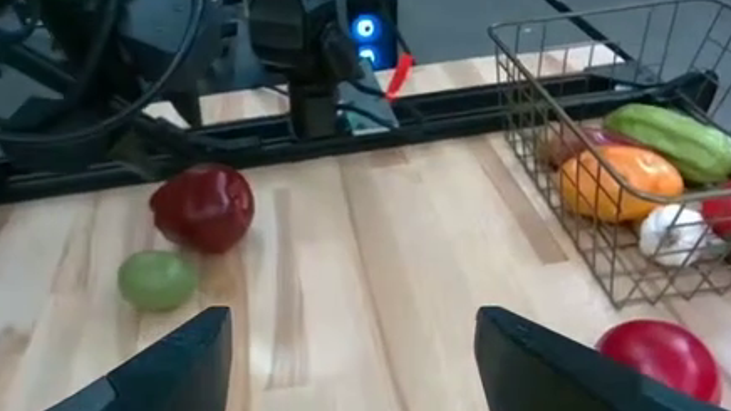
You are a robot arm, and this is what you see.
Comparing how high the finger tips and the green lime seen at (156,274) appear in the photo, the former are lower.
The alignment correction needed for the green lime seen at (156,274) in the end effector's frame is 13.3 cm left and 11.6 cm down.
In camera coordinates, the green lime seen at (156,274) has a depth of 42.1 cm.
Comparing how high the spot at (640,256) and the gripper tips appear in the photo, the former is higher.
